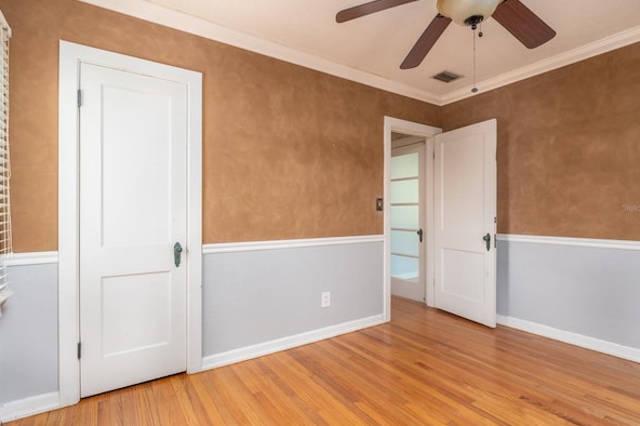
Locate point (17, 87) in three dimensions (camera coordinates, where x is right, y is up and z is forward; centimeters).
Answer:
(-171, 72, 179)

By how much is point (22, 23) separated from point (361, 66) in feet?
8.12

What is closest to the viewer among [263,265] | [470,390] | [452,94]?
[470,390]

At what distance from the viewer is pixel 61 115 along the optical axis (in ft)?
6.19

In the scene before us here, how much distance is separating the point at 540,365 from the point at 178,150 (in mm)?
3084

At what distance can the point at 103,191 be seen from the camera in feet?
6.62

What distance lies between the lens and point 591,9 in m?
2.23

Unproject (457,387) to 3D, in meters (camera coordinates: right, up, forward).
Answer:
(0.90, -1.14, 2.16)

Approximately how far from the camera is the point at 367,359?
257cm

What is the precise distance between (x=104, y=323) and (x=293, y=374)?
129 cm

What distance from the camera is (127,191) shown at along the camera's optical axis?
2088mm

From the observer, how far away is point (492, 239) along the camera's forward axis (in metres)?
3.17

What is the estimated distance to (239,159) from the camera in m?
2.50

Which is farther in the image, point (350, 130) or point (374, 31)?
point (350, 130)

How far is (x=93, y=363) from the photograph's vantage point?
201 cm

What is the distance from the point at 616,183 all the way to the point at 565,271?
0.84 m

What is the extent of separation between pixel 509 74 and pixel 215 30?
2.80 m

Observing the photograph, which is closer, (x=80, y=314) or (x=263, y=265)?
(x=80, y=314)

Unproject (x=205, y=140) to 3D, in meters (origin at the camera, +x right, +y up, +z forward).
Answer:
(-0.84, 0.54, 2.36)

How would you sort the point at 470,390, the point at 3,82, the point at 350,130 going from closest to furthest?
the point at 3,82 < the point at 470,390 < the point at 350,130

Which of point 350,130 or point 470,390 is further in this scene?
point 350,130

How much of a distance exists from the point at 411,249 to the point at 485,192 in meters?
1.37

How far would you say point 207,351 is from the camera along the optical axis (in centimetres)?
239
